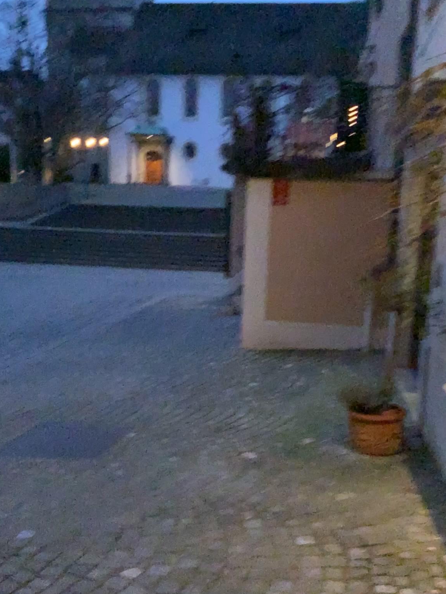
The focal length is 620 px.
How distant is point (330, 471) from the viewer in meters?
3.81

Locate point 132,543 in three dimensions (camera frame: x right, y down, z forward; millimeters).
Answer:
(-431, 1177, 2890)

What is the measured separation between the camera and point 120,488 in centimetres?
359

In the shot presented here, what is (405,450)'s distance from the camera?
13.5 feet

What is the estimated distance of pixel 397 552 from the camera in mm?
2736

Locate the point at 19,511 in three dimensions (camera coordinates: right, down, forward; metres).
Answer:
(-1.11, 1.17, 3.30)

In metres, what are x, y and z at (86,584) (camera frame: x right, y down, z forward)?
(-0.57, 1.20, 2.53)

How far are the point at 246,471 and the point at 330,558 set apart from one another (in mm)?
1166

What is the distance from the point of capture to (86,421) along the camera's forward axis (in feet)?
15.9

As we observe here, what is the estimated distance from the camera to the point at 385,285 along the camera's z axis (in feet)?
13.3

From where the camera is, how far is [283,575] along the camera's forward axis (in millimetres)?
2551

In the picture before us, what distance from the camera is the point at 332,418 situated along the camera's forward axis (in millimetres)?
4784

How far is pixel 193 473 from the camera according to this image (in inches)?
149
